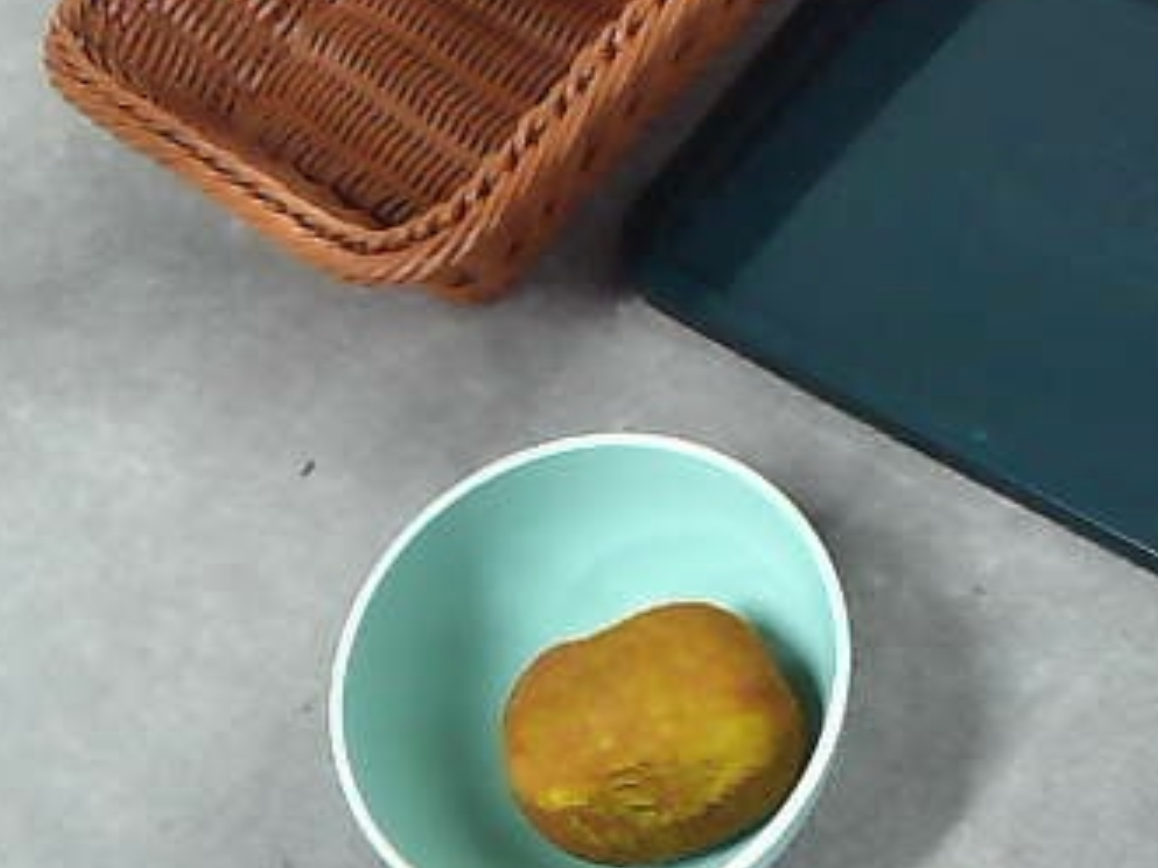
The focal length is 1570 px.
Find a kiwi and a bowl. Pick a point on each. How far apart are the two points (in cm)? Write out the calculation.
Kiwi: at (655, 733), depth ≈ 34.9 cm
Bowl: at (418, 673), depth ≈ 38.9 cm
Difference in the image plane ≈ 5.6 cm
Depth difference = 38.9 − 34.9 = 4.0 cm
Straight-line distance = √(difference in the image plane² + depth difference²) = √(5.6² + 4.0²) = 6.9 cm
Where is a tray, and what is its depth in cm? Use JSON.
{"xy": [1149, 250], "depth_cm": 40.7}
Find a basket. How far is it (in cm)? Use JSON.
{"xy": [383, 75], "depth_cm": 51.9}
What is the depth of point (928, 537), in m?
0.397
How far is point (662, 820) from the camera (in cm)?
34.9
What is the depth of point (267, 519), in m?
0.466
